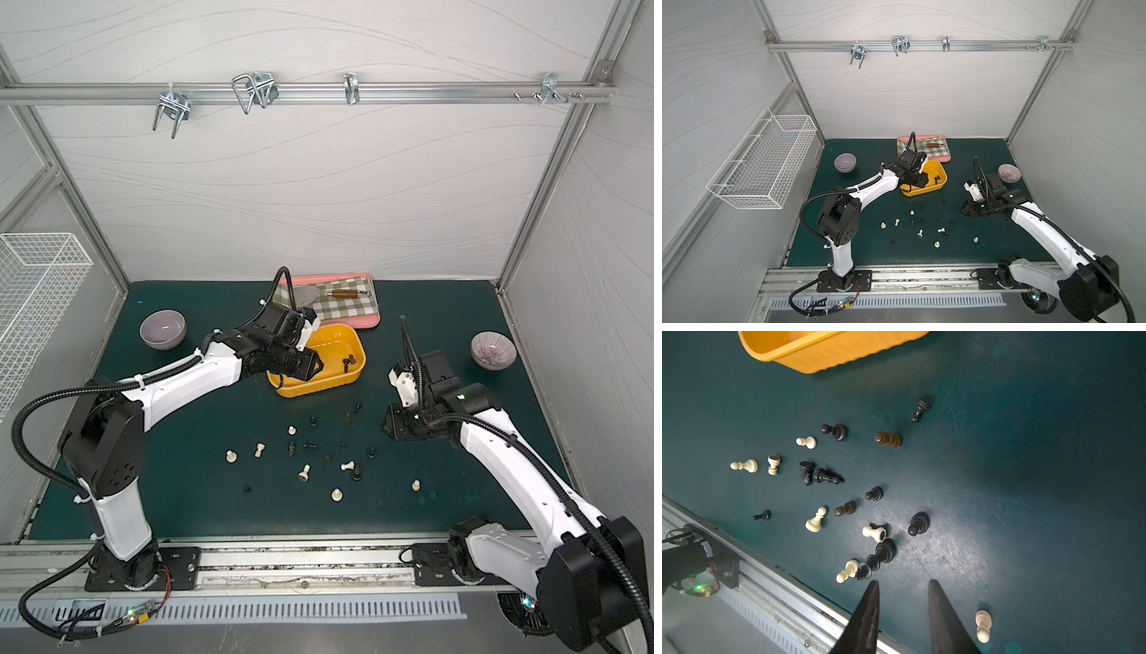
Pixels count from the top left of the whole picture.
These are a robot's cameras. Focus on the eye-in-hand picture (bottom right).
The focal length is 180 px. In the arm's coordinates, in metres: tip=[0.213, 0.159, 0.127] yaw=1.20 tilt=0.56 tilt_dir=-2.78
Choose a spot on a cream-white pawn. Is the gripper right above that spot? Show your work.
Cream-white pawn: at (982, 624)
Going straight down, the gripper lands at: (940, 530)
Gap right in the picture ≈ 0.046 m
Gap up in the picture ≈ -0.083 m
Picture right, in the arm's axes = (cos(yaw), sin(yaw)) = (cos(1.20), sin(1.20)) = (0.362, 0.932)
Picture up, in the arm's axes = (-sin(yaw), cos(yaw)) = (-0.932, 0.362)
Move = gap right × picture right + gap up × picture up = 0.046 × (0.362, 0.932) + (-0.083) × (-0.932, 0.362) = (0.094, 0.013) m
Goal = tip + move = (0.213, 0.159) + (0.094, 0.013) = (0.307, 0.172) m
Length of the move = √(0.094² + 0.013²) = 0.095 m
Lined up (within 0.02 m)? 0.095 ≥ 0.02, so no
